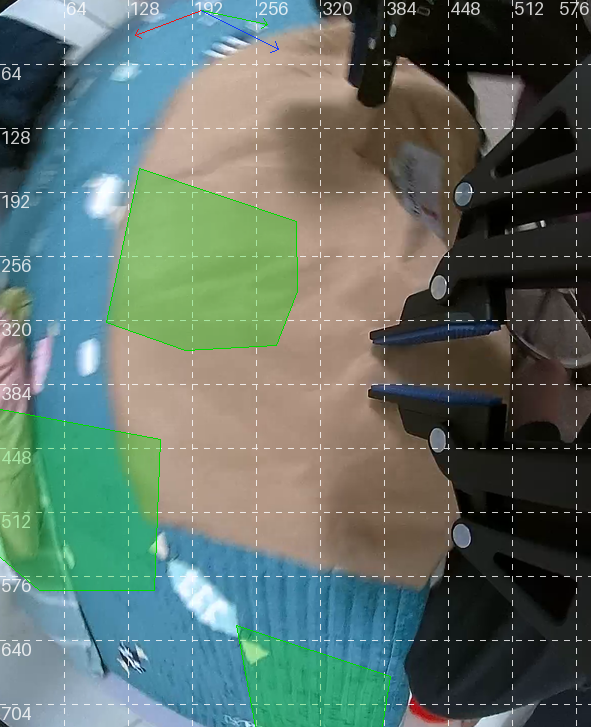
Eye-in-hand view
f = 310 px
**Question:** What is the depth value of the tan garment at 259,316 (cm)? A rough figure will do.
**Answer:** Roughly 15 cm

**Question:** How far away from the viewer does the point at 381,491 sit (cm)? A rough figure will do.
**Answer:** Roughly 13 cm

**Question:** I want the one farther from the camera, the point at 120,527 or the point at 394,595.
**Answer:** The point at 120,527

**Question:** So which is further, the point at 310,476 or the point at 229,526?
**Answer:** The point at 229,526

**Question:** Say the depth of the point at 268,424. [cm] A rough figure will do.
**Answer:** Roughly 15 cm

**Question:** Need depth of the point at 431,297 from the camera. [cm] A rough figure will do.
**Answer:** Roughly 8 cm

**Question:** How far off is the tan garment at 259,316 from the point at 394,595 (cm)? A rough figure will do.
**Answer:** Roughly 20 cm

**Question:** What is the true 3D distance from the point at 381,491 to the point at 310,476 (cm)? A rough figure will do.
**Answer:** Roughly 3 cm

